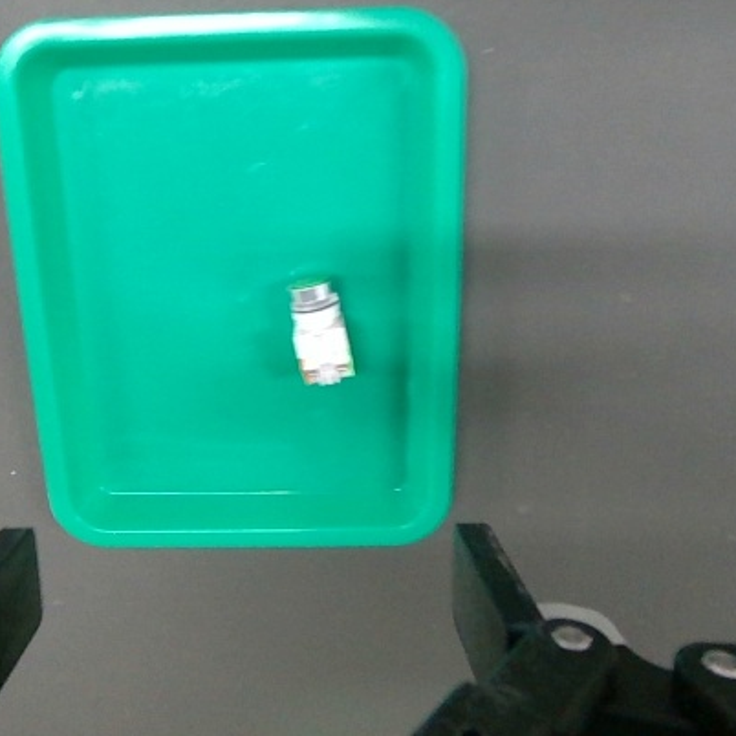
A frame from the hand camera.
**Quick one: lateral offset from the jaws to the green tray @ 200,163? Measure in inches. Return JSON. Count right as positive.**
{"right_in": -1.8}

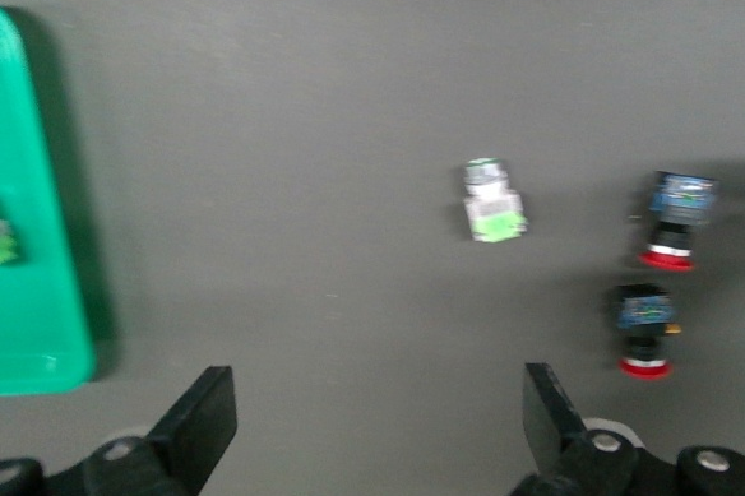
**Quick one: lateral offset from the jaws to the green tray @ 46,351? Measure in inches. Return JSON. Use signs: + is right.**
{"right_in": -13.0}

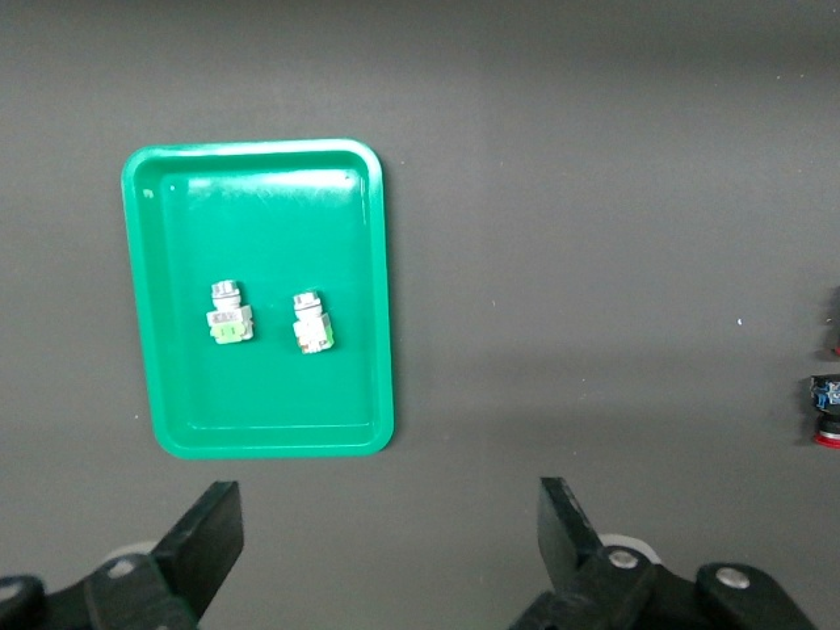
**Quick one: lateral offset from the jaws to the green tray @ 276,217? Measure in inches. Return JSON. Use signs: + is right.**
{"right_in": -5.8}

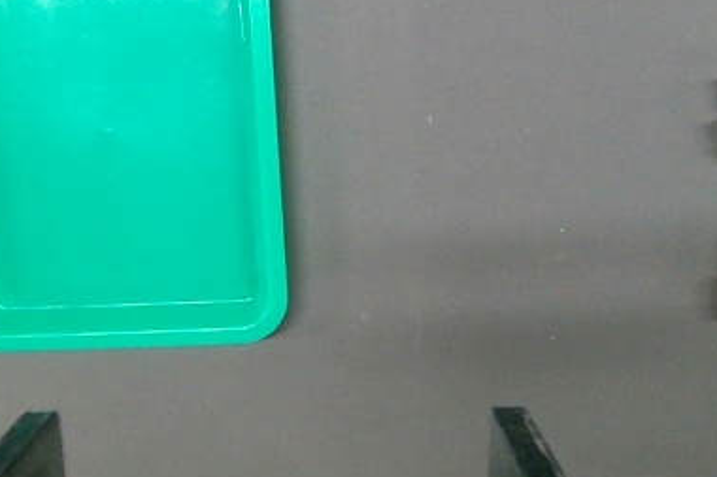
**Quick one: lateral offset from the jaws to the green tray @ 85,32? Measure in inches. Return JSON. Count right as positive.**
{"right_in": -6.6}

